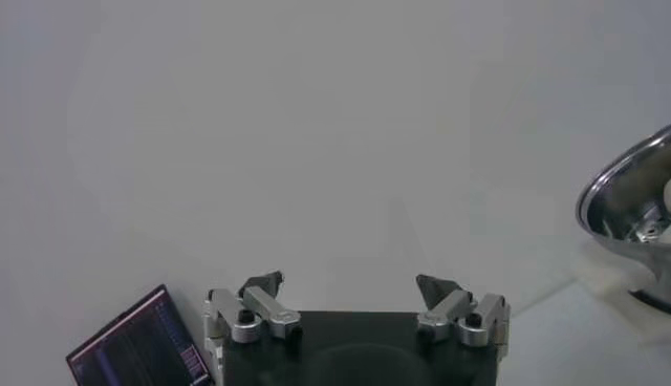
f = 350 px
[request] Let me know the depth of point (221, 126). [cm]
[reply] It's about 70.3 centimetres away.
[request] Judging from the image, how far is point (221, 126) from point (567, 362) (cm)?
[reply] My estimate is 72.3 centimetres.
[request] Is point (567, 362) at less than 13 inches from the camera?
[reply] no
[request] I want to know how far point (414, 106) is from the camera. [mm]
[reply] Estimated at 632 millimetres.
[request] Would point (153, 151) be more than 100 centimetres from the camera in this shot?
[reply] no
